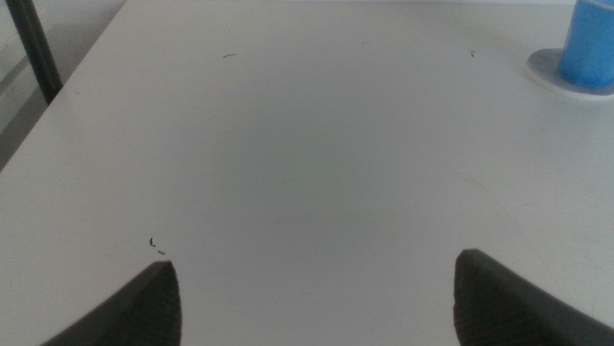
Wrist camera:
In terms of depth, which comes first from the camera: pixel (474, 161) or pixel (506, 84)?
pixel (474, 161)
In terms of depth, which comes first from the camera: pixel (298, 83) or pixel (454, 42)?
pixel (298, 83)
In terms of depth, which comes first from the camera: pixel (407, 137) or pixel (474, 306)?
pixel (474, 306)
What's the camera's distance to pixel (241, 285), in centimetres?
24.9
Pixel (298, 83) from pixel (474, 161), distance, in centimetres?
17.1
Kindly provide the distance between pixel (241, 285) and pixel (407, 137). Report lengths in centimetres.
18.1
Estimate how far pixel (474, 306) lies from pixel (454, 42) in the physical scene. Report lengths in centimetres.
43.4
